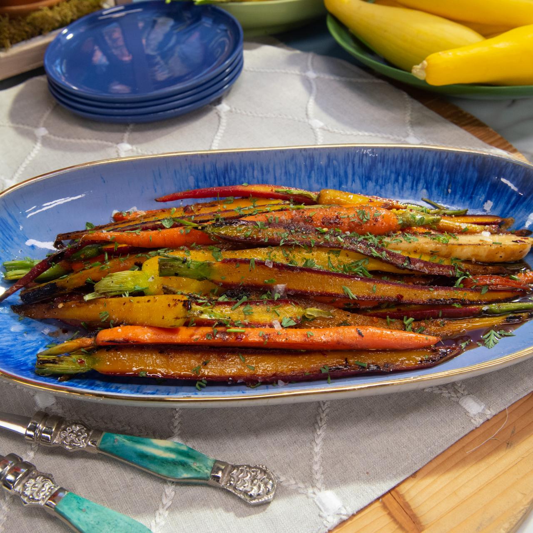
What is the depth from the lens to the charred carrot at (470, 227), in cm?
54.1
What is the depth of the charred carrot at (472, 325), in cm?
50.3
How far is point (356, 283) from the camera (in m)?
0.496
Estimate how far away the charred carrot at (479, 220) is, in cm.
55.3
